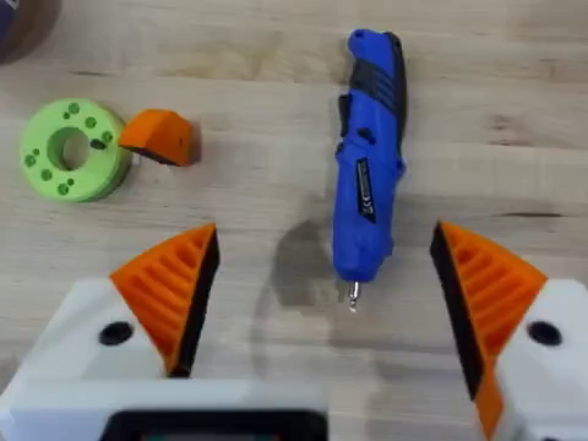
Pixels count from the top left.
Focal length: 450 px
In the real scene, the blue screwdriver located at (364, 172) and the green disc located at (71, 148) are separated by 26 cm, point to point.
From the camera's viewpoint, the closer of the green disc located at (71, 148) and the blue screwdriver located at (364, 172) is the blue screwdriver.
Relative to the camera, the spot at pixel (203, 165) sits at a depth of 40 cm.
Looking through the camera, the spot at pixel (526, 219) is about 37 cm away.
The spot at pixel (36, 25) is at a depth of 42 cm.
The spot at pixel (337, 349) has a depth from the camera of 38 cm.
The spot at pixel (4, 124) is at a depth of 42 cm.
